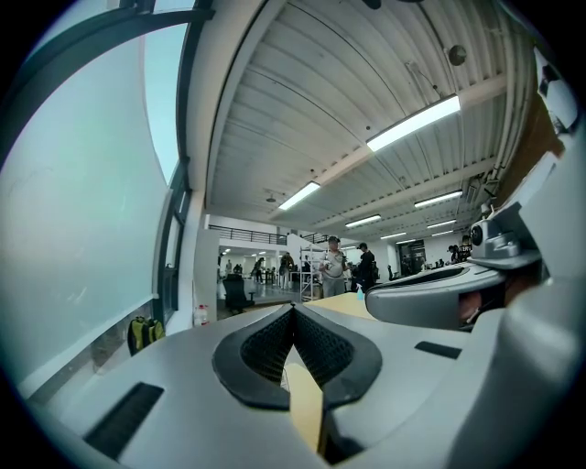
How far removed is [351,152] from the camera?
1833 millimetres

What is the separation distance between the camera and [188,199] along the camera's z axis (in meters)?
2.186

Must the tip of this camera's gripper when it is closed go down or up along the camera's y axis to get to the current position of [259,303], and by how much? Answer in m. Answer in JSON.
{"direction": "down", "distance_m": 1.644}

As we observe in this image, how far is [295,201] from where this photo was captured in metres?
2.707

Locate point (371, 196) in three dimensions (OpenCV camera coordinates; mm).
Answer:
(2017, -1069, 3113)

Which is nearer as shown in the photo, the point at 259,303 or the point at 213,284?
the point at 213,284

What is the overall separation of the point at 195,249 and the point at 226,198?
163.4cm

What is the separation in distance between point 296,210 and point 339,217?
4.779 feet

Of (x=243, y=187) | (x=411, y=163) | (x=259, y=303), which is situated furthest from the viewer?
(x=259, y=303)

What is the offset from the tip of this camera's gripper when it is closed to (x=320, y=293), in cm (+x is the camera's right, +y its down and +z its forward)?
(93.1, 172.9, 415.7)

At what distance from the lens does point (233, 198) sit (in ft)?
10.699

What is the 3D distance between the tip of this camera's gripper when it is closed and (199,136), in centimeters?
198.8

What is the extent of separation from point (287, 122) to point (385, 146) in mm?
1227

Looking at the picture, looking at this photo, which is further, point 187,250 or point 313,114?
point 187,250

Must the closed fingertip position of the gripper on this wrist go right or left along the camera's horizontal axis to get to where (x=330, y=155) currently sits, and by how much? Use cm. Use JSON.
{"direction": "right", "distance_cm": 61.7}

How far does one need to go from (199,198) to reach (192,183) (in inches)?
12.72

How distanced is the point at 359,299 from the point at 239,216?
3578mm

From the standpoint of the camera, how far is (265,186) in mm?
2816

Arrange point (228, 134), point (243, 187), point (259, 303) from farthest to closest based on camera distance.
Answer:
point (259, 303), point (243, 187), point (228, 134)

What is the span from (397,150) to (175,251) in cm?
392.5

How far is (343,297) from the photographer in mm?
1789

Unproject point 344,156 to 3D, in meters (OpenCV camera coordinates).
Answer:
(0.854, -1.319, 1.927)

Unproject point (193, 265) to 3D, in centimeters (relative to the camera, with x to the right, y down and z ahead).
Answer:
(-167.3, 45.3, 206.9)

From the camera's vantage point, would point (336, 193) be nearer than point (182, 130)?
No

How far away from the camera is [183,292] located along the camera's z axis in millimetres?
1867

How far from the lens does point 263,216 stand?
13.726 feet

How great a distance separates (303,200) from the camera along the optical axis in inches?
135.16
